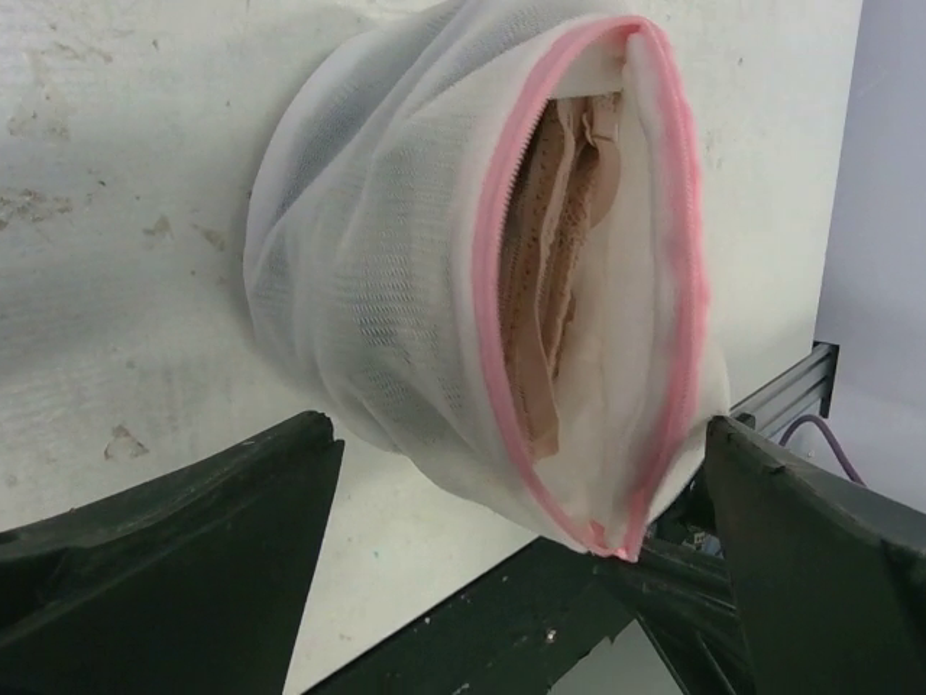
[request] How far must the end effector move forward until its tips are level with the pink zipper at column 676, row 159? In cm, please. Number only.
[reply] 3.7
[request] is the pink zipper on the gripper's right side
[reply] Yes.
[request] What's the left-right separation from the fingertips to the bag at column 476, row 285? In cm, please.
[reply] left by 0.7
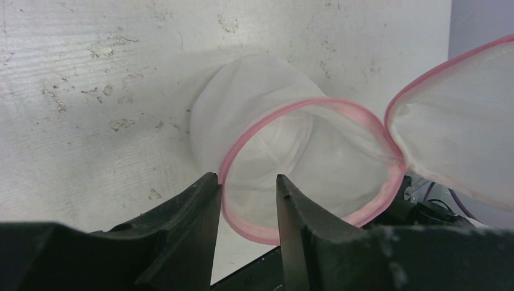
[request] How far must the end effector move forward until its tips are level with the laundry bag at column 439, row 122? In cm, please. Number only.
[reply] 5.0
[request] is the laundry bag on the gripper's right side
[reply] Yes.
